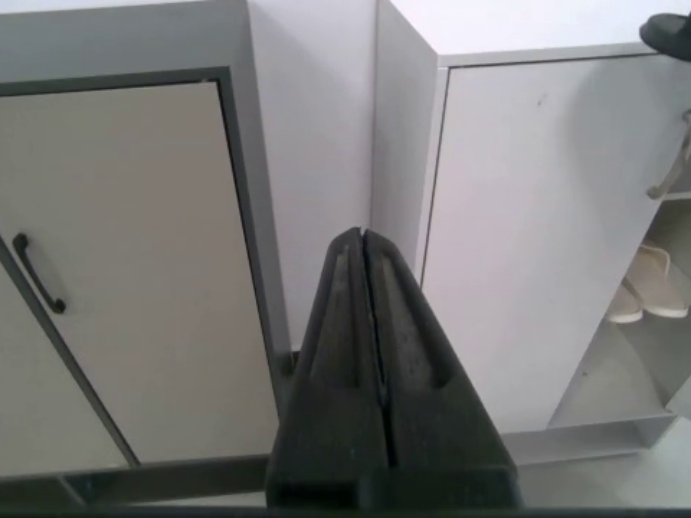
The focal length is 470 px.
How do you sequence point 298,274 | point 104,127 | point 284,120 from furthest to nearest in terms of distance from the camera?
point 298,274, point 284,120, point 104,127

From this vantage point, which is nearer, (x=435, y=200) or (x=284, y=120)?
(x=435, y=200)

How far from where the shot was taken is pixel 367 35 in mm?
614

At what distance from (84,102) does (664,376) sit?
93.2cm

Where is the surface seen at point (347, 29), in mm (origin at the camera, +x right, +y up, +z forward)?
(2, 295, 606)

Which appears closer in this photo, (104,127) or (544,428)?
(104,127)

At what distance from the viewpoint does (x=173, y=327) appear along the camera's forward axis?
535mm

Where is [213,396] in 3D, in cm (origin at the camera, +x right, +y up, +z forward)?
(-18.0, -18.8, 63.1)

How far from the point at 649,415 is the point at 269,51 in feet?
2.733

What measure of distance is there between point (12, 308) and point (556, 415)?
0.813 metres

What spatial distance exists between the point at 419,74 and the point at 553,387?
19.97 inches

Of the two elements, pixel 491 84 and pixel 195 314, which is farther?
pixel 195 314

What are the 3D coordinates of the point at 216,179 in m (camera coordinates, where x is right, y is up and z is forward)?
(-0.117, 0.072, 0.420)

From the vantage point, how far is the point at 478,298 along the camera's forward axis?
21.99 inches

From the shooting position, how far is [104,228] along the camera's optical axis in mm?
438

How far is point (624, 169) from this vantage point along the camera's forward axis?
46.0 cm

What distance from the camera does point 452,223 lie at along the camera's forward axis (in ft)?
1.579

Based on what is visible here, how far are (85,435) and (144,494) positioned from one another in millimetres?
218

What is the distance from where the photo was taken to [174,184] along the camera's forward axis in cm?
41.8

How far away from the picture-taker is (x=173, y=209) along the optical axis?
434mm

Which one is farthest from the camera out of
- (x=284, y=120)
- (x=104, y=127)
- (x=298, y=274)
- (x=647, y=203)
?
(x=298, y=274)

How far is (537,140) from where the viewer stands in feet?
1.410

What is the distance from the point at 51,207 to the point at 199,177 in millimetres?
141
